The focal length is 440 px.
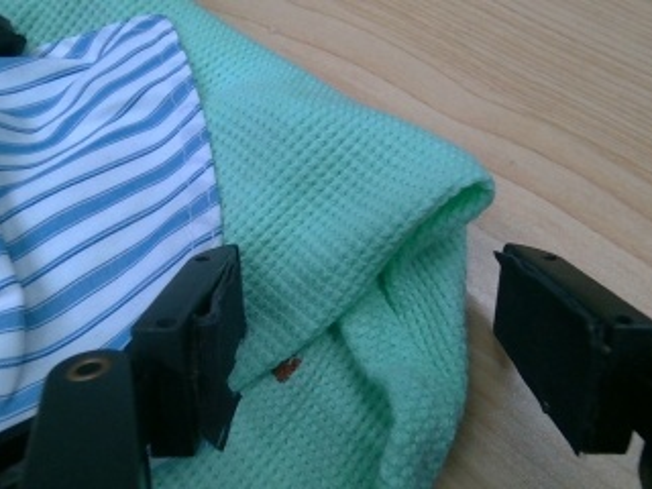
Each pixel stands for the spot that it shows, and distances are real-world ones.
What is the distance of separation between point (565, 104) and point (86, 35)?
0.149 m

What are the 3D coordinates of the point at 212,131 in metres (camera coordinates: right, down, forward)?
(-0.027, -0.027, 0.106)

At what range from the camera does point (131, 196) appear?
0.101 metres

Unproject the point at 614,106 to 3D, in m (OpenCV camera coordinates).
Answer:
(0.092, -0.044, 0.139)

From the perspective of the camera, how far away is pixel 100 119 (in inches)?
4.48

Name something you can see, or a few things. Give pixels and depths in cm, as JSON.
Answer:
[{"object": "striped cloth", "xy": [53, 184], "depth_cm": 10.2}, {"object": "green cloth", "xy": [329, 174], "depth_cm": 9.3}]

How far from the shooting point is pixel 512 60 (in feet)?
0.486

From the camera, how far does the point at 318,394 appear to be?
85 millimetres

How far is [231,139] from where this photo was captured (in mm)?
103

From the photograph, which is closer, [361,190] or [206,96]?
[361,190]

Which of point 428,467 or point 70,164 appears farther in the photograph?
point 70,164

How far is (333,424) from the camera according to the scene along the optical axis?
0.083 metres

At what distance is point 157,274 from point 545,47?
0.145 m

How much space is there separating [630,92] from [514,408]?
0.111 metres

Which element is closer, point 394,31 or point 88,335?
point 88,335

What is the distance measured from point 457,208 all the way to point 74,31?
0.125m

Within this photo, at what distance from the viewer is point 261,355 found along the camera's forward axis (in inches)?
3.39

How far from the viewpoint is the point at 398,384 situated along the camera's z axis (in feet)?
0.264
